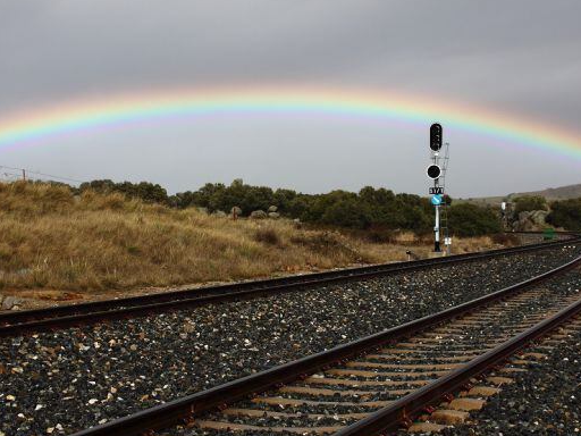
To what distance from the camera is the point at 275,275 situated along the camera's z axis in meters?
19.3

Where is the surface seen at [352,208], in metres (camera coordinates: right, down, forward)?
(4.37, -0.67, 43.17)

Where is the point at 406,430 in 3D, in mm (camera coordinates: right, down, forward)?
(1015, 1857, 5287)

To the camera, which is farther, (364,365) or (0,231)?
(0,231)

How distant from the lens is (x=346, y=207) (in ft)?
142

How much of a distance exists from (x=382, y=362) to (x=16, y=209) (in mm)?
18867

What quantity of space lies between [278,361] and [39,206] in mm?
18762

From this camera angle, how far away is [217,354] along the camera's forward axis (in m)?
8.72

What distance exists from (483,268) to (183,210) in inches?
651

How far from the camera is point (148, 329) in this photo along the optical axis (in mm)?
9586

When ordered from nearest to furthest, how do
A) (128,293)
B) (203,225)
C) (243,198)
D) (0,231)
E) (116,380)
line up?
(116,380), (128,293), (0,231), (203,225), (243,198)

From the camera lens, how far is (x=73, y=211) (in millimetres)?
24901

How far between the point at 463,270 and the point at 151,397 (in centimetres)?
1393

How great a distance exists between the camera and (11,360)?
7794 mm

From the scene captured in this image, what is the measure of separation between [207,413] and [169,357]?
253cm

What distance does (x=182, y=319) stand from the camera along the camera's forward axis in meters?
10.4

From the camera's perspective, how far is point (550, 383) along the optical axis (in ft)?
21.5

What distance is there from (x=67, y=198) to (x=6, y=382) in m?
21.1

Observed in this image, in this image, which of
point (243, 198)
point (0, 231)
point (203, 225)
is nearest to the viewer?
point (0, 231)

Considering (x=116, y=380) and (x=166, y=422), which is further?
(x=116, y=380)

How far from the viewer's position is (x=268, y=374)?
687cm

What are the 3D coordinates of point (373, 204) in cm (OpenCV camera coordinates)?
(661, -102, 4837)

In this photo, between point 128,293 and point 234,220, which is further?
point 234,220
